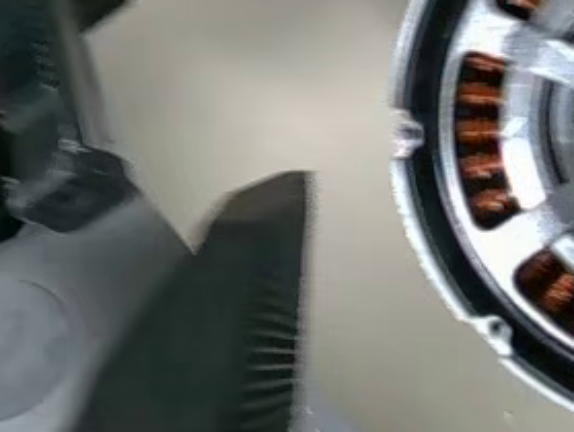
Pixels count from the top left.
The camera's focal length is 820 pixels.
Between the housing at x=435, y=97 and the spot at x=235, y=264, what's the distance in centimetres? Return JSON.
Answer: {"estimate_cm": 6.8}
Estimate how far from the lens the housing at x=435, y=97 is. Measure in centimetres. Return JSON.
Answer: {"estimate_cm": 13.4}
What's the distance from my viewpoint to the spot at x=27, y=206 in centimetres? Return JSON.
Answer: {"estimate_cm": 11.0}
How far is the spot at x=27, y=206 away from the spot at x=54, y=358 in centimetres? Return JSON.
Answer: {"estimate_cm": 18.9}
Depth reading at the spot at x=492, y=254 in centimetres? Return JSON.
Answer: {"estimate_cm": 13.0}
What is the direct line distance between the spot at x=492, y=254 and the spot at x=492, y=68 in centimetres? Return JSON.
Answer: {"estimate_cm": 3.0}
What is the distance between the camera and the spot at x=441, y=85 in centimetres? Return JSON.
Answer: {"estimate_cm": 13.2}
